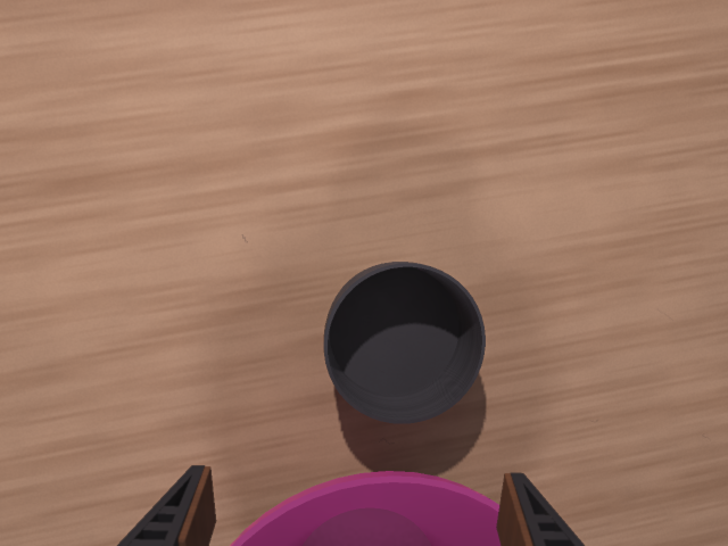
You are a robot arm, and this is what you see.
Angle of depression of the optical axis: 80°
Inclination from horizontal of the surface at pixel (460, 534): 46°
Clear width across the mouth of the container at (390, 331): 0.050 metres
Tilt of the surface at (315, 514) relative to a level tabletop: 45°
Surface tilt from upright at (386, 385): 90°
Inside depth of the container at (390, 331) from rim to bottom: 0.021 metres
